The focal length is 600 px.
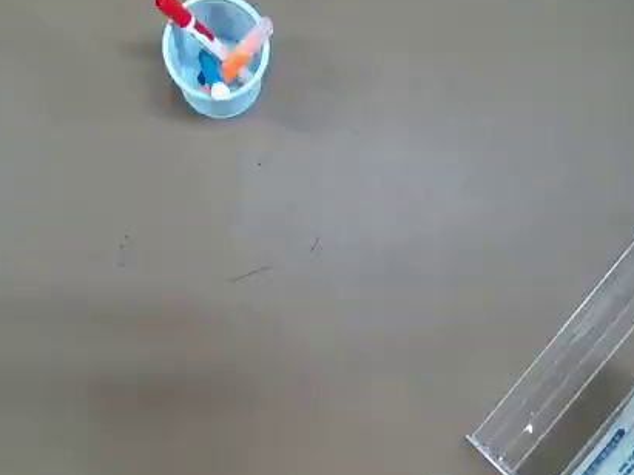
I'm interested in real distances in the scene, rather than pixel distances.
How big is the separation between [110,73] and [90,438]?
374 mm

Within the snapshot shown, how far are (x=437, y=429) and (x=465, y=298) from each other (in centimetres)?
14.2

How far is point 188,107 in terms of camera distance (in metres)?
0.603

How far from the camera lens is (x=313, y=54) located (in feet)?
2.012

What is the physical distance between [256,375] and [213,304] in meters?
0.086

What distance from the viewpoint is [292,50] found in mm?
612

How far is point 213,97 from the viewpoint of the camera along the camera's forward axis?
495mm

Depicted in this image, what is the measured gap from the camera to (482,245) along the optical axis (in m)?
0.630

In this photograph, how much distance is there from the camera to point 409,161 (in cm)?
62.3

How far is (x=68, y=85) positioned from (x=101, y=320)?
0.237m

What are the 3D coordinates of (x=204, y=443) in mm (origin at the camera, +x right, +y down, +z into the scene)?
(-118, 216, 607)

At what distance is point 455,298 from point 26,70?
492 mm

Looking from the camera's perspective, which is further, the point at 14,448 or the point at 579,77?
the point at 579,77

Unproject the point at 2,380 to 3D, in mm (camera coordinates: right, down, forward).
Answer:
(-324, 146, 588)

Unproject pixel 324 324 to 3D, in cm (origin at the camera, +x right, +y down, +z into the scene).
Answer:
(0.7, 9.1, 61.7)

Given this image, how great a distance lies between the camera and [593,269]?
0.640m

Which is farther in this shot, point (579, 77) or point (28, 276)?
point (579, 77)

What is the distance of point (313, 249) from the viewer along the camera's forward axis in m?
0.615

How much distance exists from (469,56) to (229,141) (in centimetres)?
25.9

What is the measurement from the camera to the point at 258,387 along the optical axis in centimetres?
61.2
